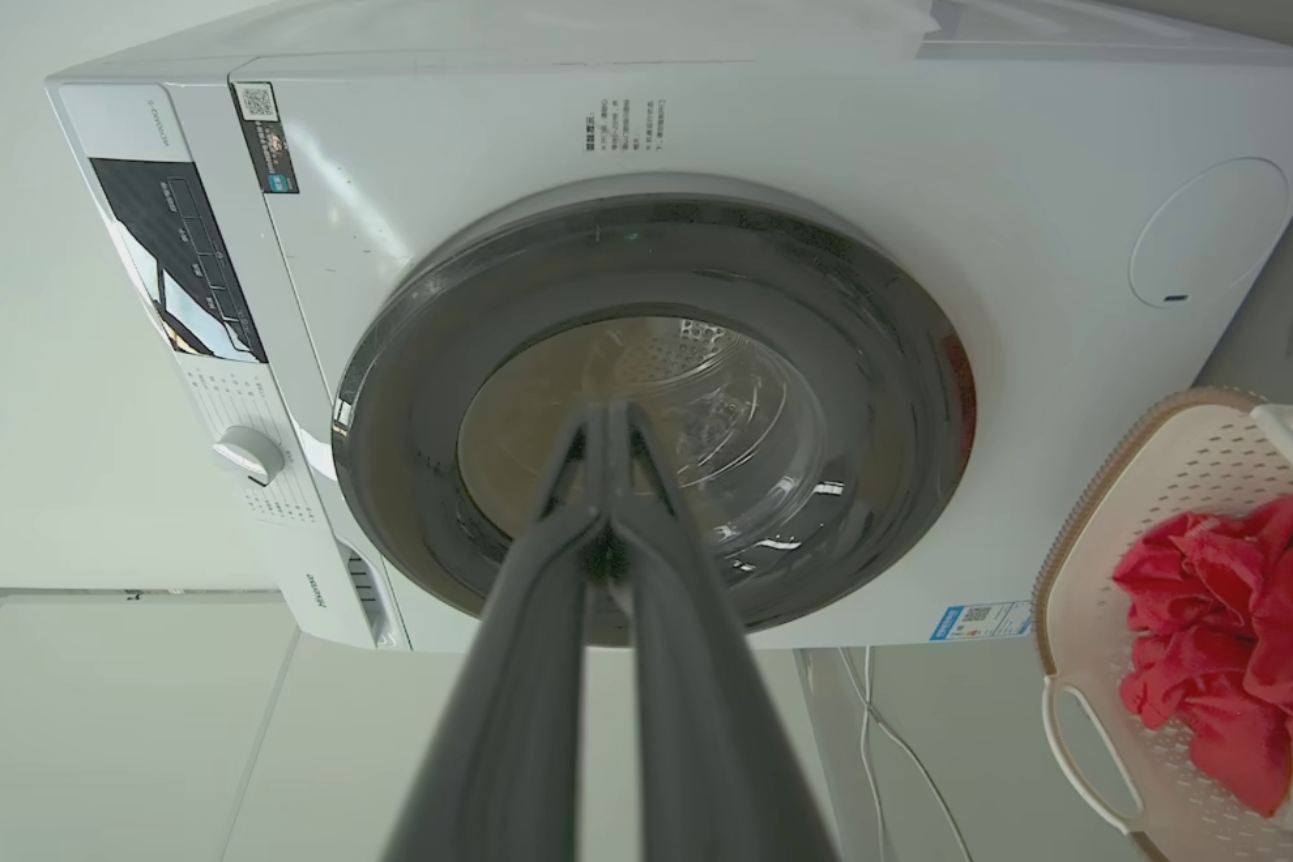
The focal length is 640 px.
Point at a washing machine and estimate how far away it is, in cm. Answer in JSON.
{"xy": [716, 223], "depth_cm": 36.5}
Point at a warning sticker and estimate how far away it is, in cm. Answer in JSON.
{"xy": [972, 622], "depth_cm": 70.8}
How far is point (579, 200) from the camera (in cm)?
37.1
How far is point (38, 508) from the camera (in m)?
1.343
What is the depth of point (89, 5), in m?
0.816
